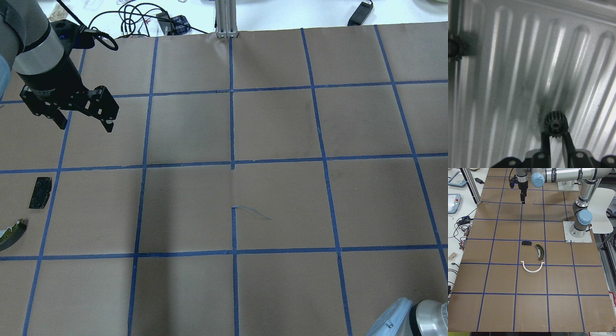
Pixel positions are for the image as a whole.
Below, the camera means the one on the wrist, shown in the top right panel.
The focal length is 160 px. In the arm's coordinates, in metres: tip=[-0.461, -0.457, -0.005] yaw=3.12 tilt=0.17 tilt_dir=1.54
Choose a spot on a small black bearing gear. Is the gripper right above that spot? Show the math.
Small black bearing gear: pixel (555, 124)
Where the gripper would land: (555, 141)
Offset right in the image ≈ -0.001 m
Offset up in the image ≈ 0.024 m
Image right, in the arm's axes = (cos(yaw), sin(yaw)) = (cos(3.12), sin(3.12)) = (-1.000, 0.022)
Image up, in the arm's axes = (-sin(yaw), cos(yaw)) = (-0.022, -1.000)
Move = offset right × image right + offset up × image up = -0.001 × (-1.000, 0.022) + 0.024 × (-0.022, -1.000) = (0.000, -0.024) m
New position = tip + move = (-0.461, -0.457) + (0.000, -0.024) = (-0.461, -0.481) m
Length of the move = √(0.000² + (-0.024)²) = 0.024 m
Lined up (within 0.02 m)? 0.024 ≥ 0.02, so no
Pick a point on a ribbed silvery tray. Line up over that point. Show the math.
Ribbed silvery tray: pixel (605, 70)
Where the gripper would land: (555, 141)
Offset right in the image ≈ 0.041 m
Offset up in the image ≈ 0.073 m
Image right, in the arm's axes = (cos(yaw), sin(yaw)) = (cos(3.12), sin(3.12)) = (-1.000, 0.022)
Image up, in the arm's axes = (-sin(yaw), cos(yaw)) = (-0.022, -1.000)
Move = offset right × image right + offset up × image up = 0.041 × (-1.000, 0.022) + 0.073 × (-0.022, -1.000) = (-0.043, -0.072) m
New position = tip + move = (-0.461, -0.457) + (-0.043, -0.072) = (-0.504, -0.529) m
Length of the move = √((-0.043)² + (-0.072)²) = 0.084 m
Already lined up (within 0.02 m)? 0.084 ≥ 0.02, so no
